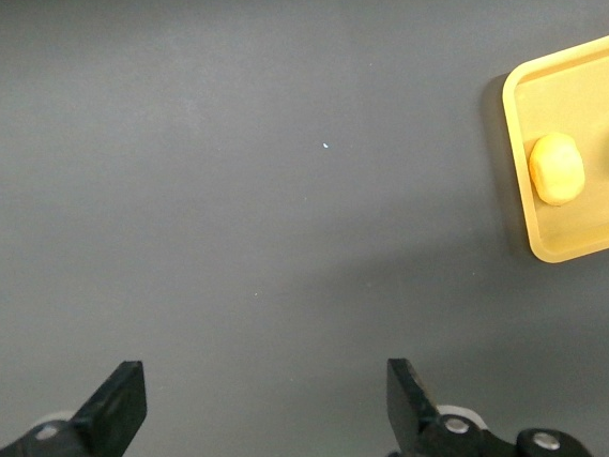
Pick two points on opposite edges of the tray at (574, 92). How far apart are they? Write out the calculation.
True size ≈ 26.5 cm
Opposite edges: (567, 49), (567, 259)
Size in pixels = 259 - 49 = 210 px
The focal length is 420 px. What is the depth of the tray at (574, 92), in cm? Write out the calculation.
Distance from the camera = focal length · true size / size in pixels = 420 · 26.5 / 210 = 53.0 cm
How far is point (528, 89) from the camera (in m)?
0.525
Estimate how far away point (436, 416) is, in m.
0.112
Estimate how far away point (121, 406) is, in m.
0.130
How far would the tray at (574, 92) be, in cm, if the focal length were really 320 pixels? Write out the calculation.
Distance from the camera = focal length · true size / size in pixels = 320 · 26.5 / 210 = 40.4 cm
